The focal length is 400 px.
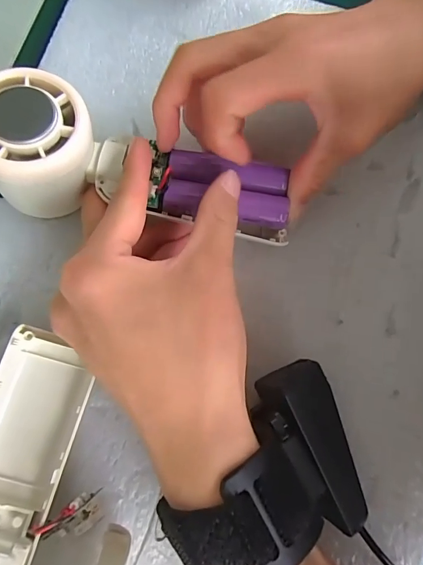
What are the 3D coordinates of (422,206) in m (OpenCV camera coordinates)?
(0.126, -0.046, 0.235)

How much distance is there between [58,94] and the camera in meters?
0.184

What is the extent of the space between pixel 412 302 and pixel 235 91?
0.150 metres

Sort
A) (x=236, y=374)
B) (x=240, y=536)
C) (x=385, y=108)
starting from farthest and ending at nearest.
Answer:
(x=385, y=108) → (x=236, y=374) → (x=240, y=536)

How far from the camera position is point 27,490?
0.188 metres

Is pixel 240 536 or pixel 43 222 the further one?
pixel 43 222

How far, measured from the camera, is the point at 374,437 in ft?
0.692

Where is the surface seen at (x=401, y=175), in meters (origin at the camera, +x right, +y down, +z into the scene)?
(0.116, -0.065, 0.239)

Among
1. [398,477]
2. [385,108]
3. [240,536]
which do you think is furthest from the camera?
[398,477]

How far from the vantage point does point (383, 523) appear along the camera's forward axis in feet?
0.678

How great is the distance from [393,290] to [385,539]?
0.412ft

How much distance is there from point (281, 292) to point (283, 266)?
15mm

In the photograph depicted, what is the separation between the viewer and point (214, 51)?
0.176m

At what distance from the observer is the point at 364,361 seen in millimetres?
218

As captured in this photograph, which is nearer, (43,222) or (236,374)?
(236,374)

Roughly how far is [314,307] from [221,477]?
4.48 inches

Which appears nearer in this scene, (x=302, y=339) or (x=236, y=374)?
(x=236, y=374)

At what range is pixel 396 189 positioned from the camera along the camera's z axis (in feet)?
0.776

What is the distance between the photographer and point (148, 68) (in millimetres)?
245

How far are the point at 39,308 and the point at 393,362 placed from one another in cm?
19.3

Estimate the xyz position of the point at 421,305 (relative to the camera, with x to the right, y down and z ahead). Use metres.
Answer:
(0.118, 0.012, 0.225)

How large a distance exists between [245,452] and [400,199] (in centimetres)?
17.4

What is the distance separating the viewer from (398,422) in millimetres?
214
